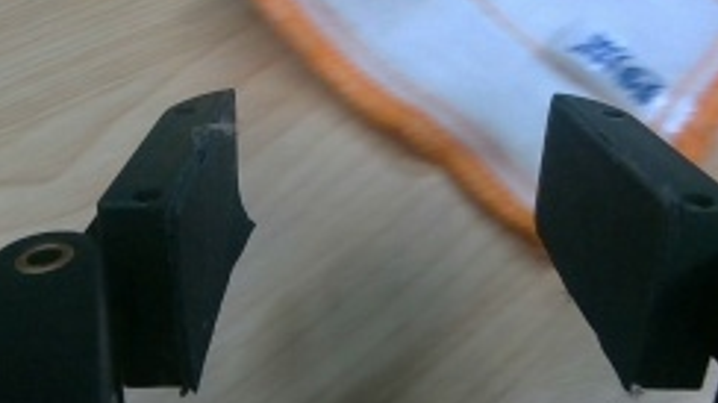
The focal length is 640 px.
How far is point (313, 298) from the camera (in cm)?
12.7
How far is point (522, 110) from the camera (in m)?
0.14
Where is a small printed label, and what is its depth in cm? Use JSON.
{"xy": [595, 54], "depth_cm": 15.4}
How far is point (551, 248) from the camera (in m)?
0.10
